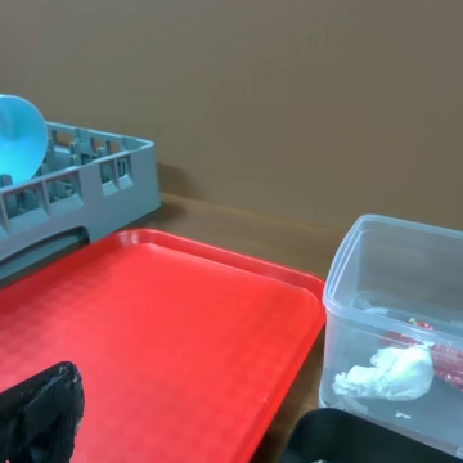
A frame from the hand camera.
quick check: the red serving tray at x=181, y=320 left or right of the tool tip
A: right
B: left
B
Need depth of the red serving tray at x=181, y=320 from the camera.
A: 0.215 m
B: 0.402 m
B
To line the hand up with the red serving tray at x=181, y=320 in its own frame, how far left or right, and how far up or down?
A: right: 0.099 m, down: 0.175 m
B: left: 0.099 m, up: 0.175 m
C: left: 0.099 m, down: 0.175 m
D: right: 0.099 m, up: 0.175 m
C
